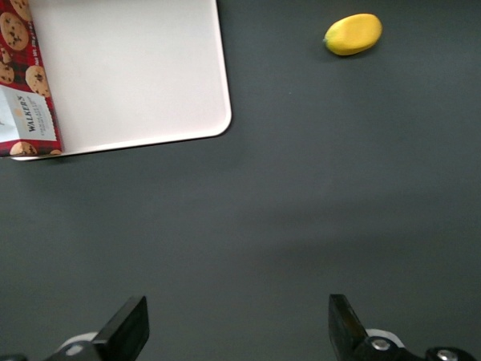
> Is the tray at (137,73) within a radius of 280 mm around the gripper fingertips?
No.
